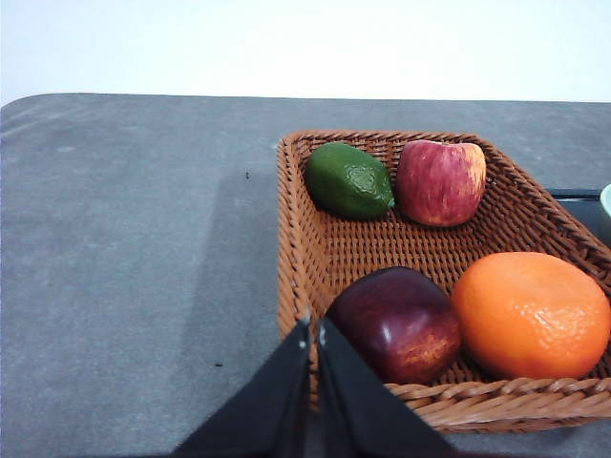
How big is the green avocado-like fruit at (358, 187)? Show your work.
Physical size ≈ 8.1 cm
Opposite edges: (307, 162), (393, 205)
Size in the image = √((393 − 307)² + (205 − 162)²) = 96 px
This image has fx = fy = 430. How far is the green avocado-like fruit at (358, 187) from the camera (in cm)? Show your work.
Depth = focal length × physical size ÷ size in the image = 430 × 8.1 ÷ 96 = 36.3 cm
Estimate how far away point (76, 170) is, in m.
0.455
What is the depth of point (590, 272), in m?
0.259
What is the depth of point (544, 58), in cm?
69.7
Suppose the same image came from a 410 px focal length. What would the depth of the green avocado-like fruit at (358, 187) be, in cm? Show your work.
Depth = focal length × physical size ÷ size in the image = 410 × 8.1 ÷ 96 = 34.6 cm
